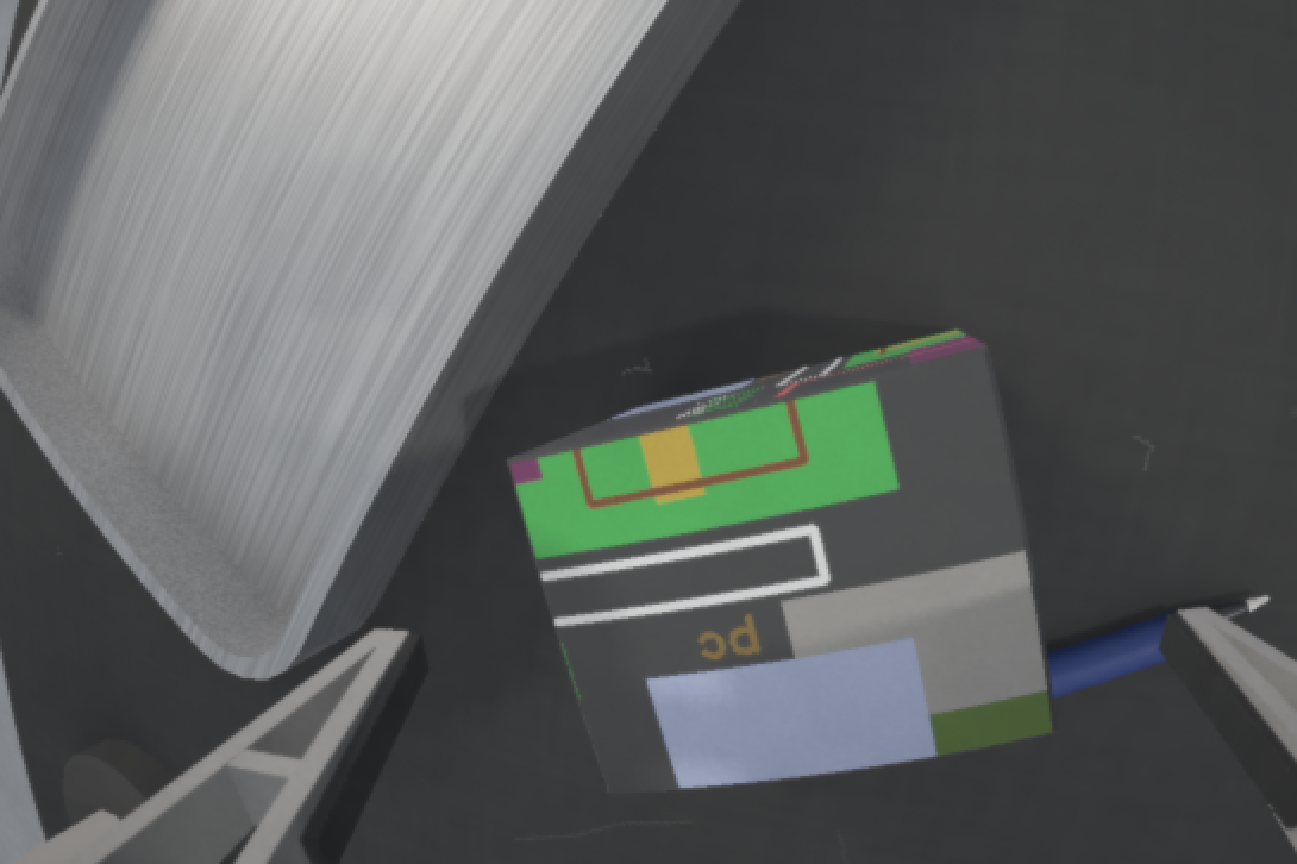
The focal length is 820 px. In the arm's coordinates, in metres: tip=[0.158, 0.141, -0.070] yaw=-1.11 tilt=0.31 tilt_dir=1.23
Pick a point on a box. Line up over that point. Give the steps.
Box: pixel (796, 572)
Where the gripper would land: (831, 586)
Gap right in the picture ≈ -0.005 m
Gap up in the picture ≈ 0.001 m
Picture right, in the arm's axes = (cos(yaw), sin(yaw)) = (cos(-1.11), sin(-1.11)) = (0.445, -0.896)
Picture up, in the arm's axes = (-sin(yaw), cos(yaw)) = (0.896, 0.445)
Move = gap right × picture right + gap up × picture up = -0.005 × (0.445, -0.896) + 0.001 × (0.896, 0.445) = (-0.001, 0.005) m
Target = tip + move = (0.158, 0.141) + (-0.001, 0.005) = (0.157, 0.146) m
Distance to move = √((-0.001)² + 0.005²) = 0.005 m
Lined up to begin with (within 0.02 m)? 0.005 < 0.02, so yes
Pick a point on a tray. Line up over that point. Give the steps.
Tray: pixel (343, 144)
Where the gripper would land: (831, 586)
Gap right in the picture ≈ -0.129 m
Gap up in the picture ≈ 0.082 m
Picture right, in the arm's axes = (cos(yaw), sin(yaw)) = (cos(-1.11), sin(-1.11)) = (0.445, -0.896)
Picture up, in the arm's axes = (-sin(yaw), cos(yaw)) = (0.896, 0.445)
Move = gap right × picture right + gap up × picture up = -0.129 × (0.445, -0.896) + 0.082 × (0.896, 0.445) = (0.016, 0.152) m
Target = tip + move = (0.158, 0.141) + (0.016, 0.152) = (0.174, 0.293) m
Distance to move = √(0.016² + 0.152²) = 0.153 m
Lined up to begin with (within 0.02 m)? 0.153 ≥ 0.02, so no
